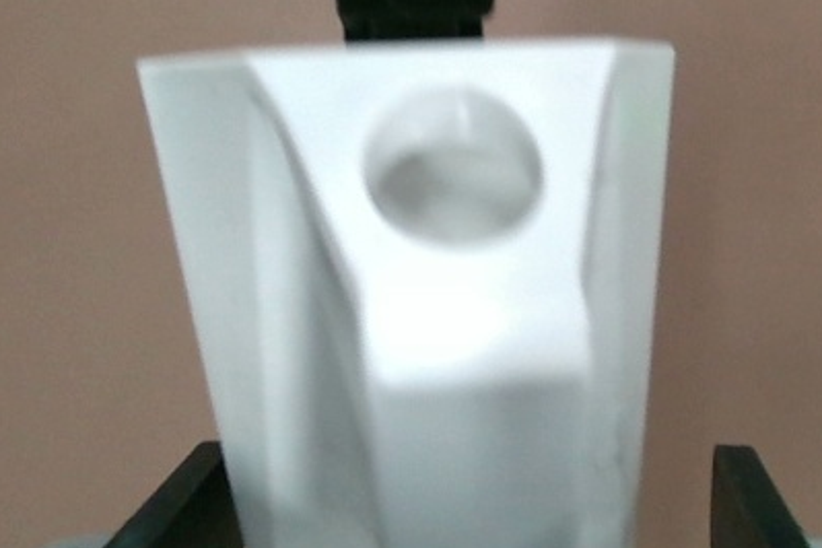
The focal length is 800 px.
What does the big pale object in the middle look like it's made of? White plastic, most likely
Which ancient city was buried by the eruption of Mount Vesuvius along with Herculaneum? Pompeii was buried along with Herculaneum in 79 AD.
What is the two-direction offset between the gripper axis and the spot at (429, 369)? No need to be exact. Say it as you would aloud. left by zero centimetres, then up by five centimetres
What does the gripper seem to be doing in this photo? Approaching or holding a white object
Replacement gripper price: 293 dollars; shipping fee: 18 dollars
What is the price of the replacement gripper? 293 dollars
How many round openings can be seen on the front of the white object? There is one round opening.
